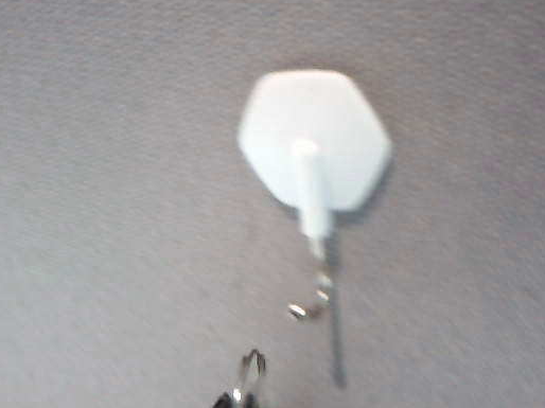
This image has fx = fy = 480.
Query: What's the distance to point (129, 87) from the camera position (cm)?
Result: 11.2 cm.
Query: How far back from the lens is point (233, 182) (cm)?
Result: 11.4 cm.
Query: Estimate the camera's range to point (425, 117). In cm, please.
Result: 9.0 cm.
